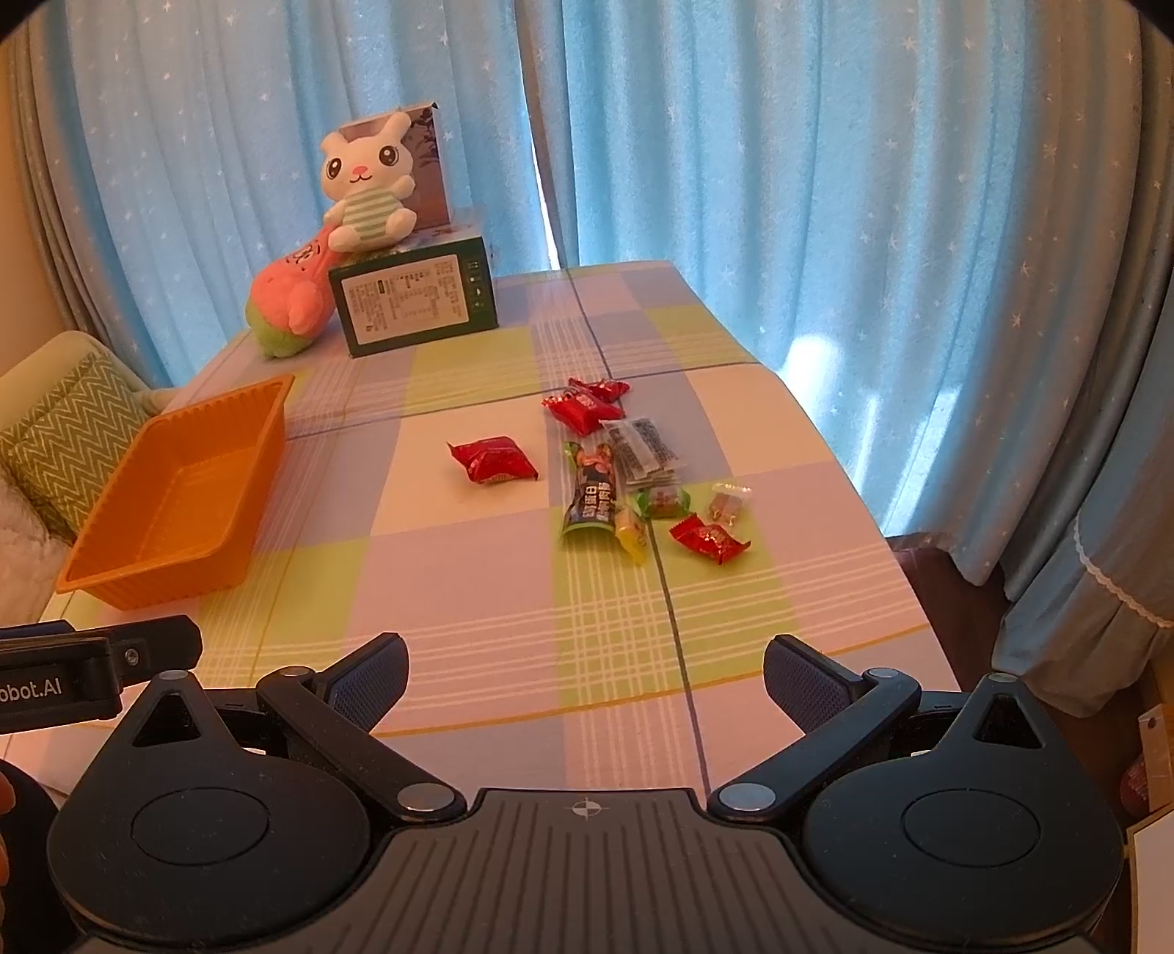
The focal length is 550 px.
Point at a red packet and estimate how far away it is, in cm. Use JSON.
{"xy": [703, 538], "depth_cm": 36.5}
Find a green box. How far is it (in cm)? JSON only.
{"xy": [422, 289], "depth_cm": 63.4}
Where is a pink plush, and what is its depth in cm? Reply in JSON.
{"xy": [291, 303], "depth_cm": 64.9}
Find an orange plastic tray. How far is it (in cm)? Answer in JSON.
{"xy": [173, 525], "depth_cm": 45.5}
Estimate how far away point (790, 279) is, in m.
0.874
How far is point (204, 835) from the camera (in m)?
0.042
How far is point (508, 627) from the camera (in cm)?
34.8
